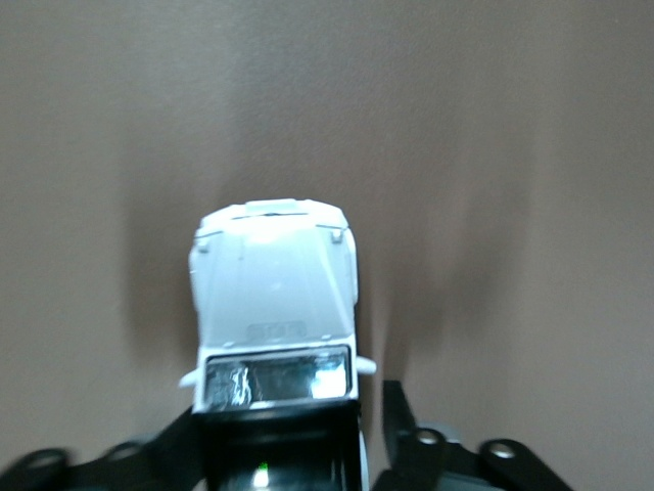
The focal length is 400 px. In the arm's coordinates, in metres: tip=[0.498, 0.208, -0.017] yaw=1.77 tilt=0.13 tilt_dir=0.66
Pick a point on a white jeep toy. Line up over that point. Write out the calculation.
White jeep toy: at (274, 292)
Going straight down, the gripper lands at: (305, 399)
Offset right in the picture: about -0.006 m
Offset up in the picture: about 0.060 m
Picture right, in the arm's axes = (cos(yaw), sin(yaw)) = (cos(1.77), sin(1.77)) = (-0.198, 0.980)
Picture up, in the arm's axes = (-sin(yaw), cos(yaw)) = (-0.980, -0.198)
Move = offset right * picture right + offset up * picture up = -0.006 * (-0.198, 0.980) + 0.060 * (-0.980, -0.198) = (-0.058, -0.018) m
Goal = tip + move = (0.498, 0.208) + (-0.058, -0.018) = (0.440, 0.190) m
Length of the move = sqrt((-0.058)^2 + (-0.018)^2) = 0.061 m
Lined up already (within 0.02 m)? 0.061 >= 0.02, so no
